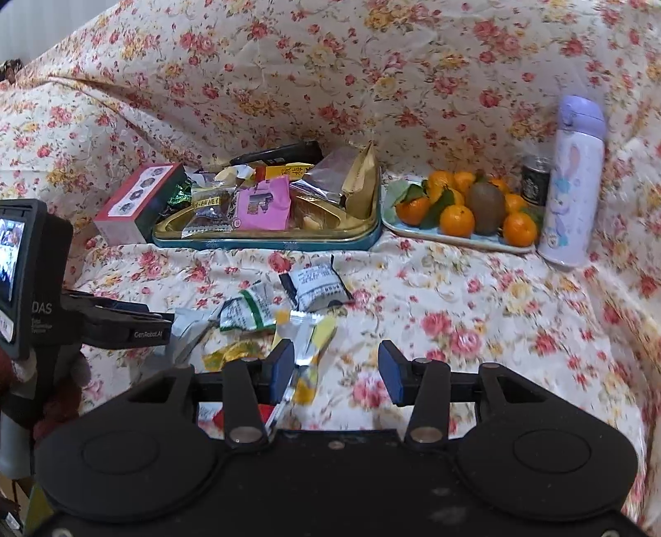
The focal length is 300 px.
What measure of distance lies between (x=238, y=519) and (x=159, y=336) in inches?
8.12

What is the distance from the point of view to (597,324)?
0.23 m

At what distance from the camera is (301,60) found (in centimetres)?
31.6

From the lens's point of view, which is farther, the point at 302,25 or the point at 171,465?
the point at 302,25

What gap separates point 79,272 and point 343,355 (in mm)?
457

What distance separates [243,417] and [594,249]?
0.41 m

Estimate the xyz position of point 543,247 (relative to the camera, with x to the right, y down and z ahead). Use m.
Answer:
(0.235, -0.027, 0.296)

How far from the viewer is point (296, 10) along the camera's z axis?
26.4cm

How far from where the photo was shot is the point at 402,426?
195 millimetres

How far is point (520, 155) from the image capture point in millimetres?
342

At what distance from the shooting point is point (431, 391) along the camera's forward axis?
7.4 cm

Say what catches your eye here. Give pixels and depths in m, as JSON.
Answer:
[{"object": "green-and-white packet", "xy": [248, 310], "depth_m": 0.259}, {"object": "silver-and-yellow packet", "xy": [308, 343], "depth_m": 0.238}, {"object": "gold snack tin", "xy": [269, 242], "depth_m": 0.324}, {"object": "purple bottle", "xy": [574, 182], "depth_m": 0.247}, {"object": "red box", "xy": [136, 203], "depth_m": 0.357}, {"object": "black-and-white packet", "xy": [318, 285], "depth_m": 0.271}]

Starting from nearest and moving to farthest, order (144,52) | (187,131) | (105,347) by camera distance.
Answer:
(105,347)
(144,52)
(187,131)

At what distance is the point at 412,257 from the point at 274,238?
0.479 feet

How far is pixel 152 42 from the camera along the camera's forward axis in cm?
29.5

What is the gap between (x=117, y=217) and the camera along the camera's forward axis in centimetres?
34.1

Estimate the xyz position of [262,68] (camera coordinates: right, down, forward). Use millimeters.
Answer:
(-98, -262, 328)
